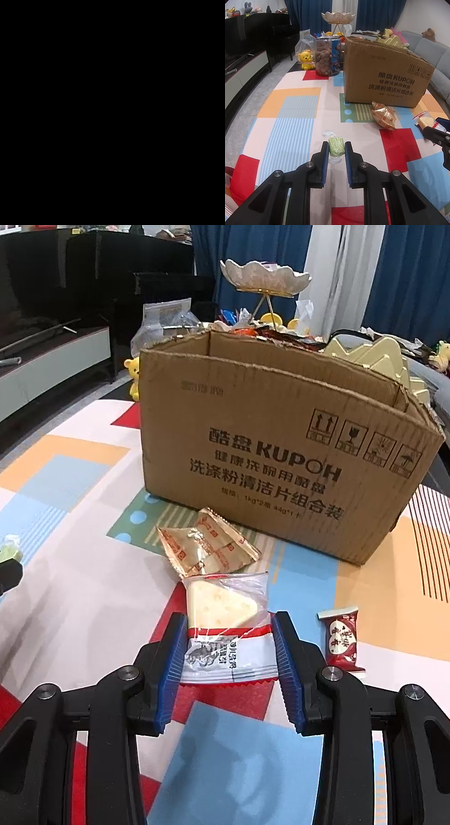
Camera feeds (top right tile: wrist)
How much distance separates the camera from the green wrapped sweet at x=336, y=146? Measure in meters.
about 0.115m

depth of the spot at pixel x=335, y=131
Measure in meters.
about 0.218m

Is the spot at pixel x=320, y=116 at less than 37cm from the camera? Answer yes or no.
yes

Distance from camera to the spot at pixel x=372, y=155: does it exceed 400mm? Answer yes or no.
no

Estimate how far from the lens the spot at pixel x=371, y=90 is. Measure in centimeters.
about 24.1cm

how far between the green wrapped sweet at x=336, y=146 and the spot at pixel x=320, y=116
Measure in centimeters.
about 13.9cm

